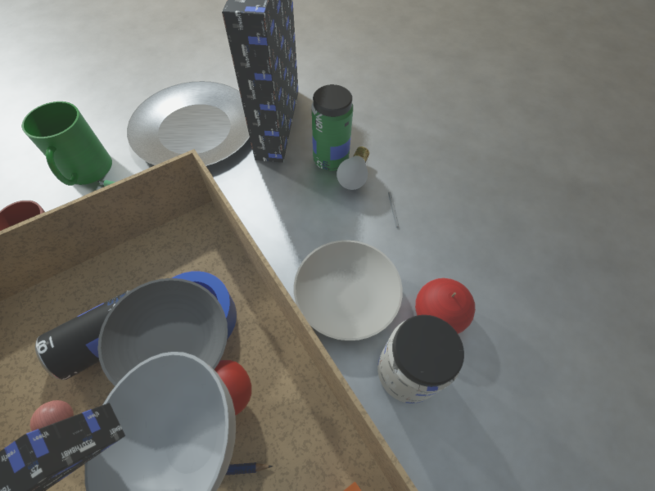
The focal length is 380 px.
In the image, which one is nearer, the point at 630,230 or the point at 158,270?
the point at 158,270

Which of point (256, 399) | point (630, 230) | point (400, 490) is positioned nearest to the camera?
point (400, 490)

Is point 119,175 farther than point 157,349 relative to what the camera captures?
Yes

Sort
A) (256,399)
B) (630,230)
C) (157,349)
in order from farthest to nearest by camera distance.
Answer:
(630,230) > (256,399) > (157,349)

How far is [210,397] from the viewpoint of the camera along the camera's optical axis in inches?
15.53

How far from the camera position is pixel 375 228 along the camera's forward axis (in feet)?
2.073

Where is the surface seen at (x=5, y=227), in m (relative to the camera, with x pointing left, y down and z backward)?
(0.473, -0.027, -0.550)

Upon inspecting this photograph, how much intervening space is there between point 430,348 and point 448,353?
0.064 feet

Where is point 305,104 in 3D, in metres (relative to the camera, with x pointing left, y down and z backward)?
(0.045, -0.296, -0.786)

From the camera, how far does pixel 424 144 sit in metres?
0.732

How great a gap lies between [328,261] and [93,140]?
0.454 meters

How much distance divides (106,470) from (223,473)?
0.133m

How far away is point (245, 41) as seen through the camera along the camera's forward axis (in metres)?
0.504

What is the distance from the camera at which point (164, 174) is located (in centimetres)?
55.4

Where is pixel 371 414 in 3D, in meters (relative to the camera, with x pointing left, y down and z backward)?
(-0.057, 0.219, -0.487)

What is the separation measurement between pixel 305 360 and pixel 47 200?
1.743ft

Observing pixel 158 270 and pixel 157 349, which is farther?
pixel 158 270

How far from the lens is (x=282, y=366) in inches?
20.21

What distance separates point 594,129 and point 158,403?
900 millimetres

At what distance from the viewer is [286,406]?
1.601 feet

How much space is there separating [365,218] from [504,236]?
9.20 inches

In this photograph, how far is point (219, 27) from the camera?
924 mm

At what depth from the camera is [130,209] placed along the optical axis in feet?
1.853
